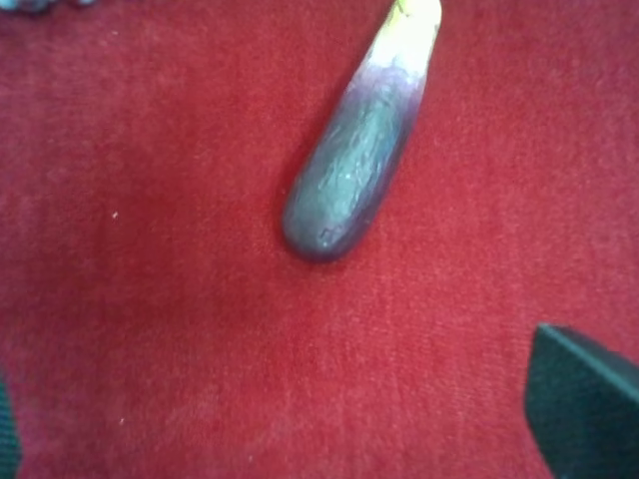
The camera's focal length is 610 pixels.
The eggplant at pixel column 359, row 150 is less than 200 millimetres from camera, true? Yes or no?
no
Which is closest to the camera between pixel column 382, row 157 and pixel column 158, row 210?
pixel column 382, row 157
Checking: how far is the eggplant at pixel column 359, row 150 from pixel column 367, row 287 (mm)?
74
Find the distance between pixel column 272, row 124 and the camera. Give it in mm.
340
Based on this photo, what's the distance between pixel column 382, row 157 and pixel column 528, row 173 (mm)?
82
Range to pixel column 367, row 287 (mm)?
318
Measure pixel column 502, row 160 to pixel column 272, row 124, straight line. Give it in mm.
125
